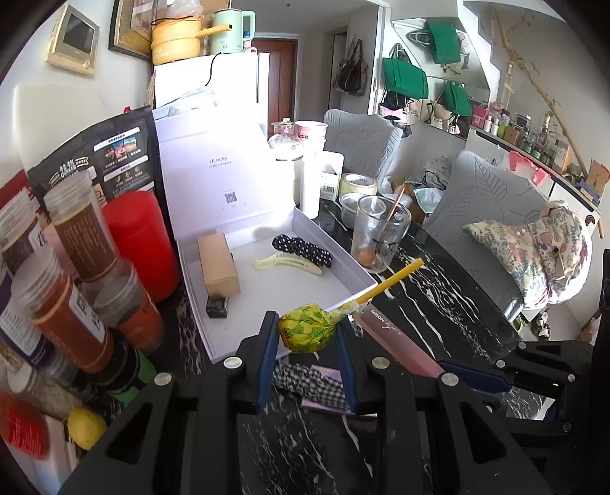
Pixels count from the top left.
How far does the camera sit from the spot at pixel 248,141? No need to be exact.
Estimated at 43 cm.
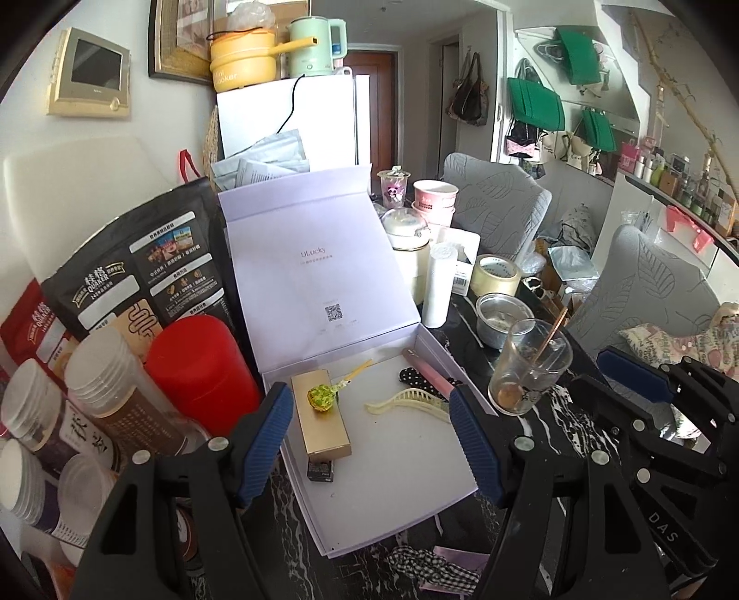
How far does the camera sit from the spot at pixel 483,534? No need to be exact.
Estimated at 22 cm.
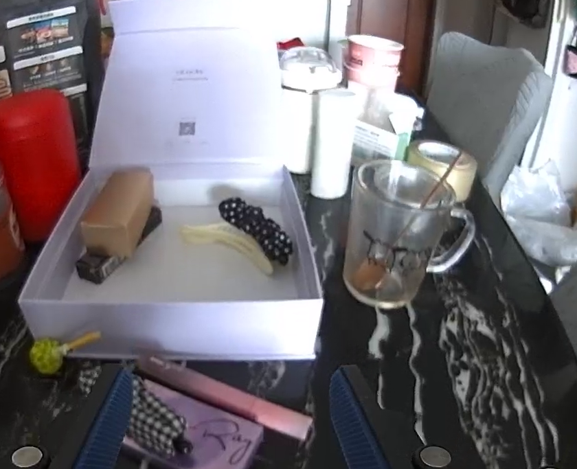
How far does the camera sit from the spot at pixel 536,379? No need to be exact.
Estimated at 31 cm.
